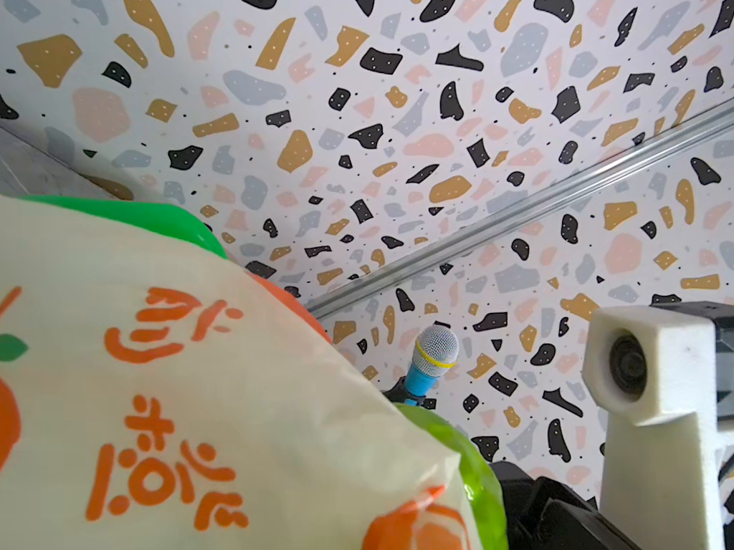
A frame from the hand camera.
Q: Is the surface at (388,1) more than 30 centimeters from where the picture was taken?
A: Yes.
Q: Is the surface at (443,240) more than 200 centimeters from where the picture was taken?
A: No.
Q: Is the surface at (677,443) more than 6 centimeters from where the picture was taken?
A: Yes.
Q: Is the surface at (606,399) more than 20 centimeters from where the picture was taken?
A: No.
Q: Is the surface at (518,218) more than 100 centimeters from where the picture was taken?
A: No.
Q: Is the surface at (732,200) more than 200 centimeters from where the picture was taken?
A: No.
